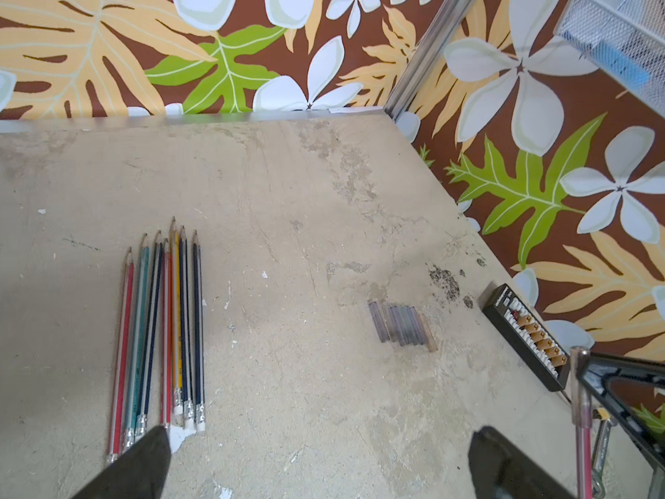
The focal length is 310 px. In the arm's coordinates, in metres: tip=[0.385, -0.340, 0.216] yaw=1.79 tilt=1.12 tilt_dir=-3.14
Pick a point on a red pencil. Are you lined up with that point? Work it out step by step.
Red pencil: at (131, 268)
Where the gripper would land if it went straight down: (226, 478)
Offset right in the picture ~ -0.115 m
Offset up in the picture ~ 0.155 m
Picture right, in the arm's axes = (cos(yaw), sin(yaw)) = (cos(1.79), sin(1.79)) = (-0.217, 0.976)
Picture up, in the arm's axes = (-sin(yaw), cos(yaw)) = (-0.976, -0.217)
Move = offset right * picture right + offset up * picture up = -0.115 * (-0.217, 0.976) + 0.155 * (-0.976, -0.217) = (-0.126, -0.146) m
Target = tip + move = (0.385, -0.340) + (-0.126, -0.146) = (0.259, -0.486) m
Length of the move = sqrt((-0.126)**2 + (-0.146)**2) = 0.193 m
Lined up (within 0.02 m)? 0.193 >= 0.02, so no
